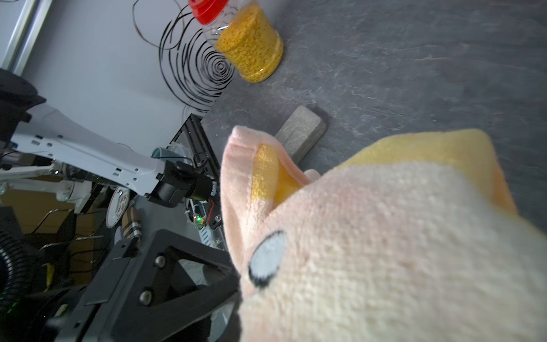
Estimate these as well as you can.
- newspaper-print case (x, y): Not in this picture.
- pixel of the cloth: (385, 236)
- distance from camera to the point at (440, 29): 0.308 m.
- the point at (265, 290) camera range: 0.057 m.
